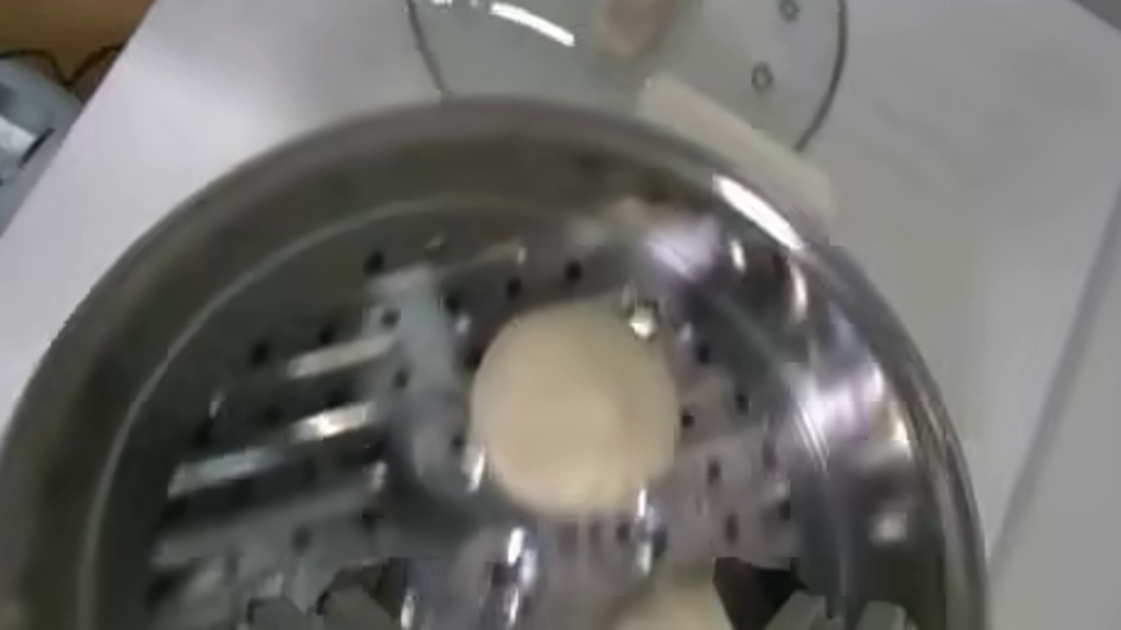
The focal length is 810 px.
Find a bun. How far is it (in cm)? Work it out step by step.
Location: (570, 412)
Edges: (575, 302), (575, 514)
Span in the image = 514 - 302 = 212 px
Physical span ≈ 7.3 cm
Distance = focal length · physical span / span in the image = 810 · 7.3 / 212 = 27.9 cm
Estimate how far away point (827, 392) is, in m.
0.30
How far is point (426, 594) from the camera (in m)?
0.29
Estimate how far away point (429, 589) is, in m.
0.29
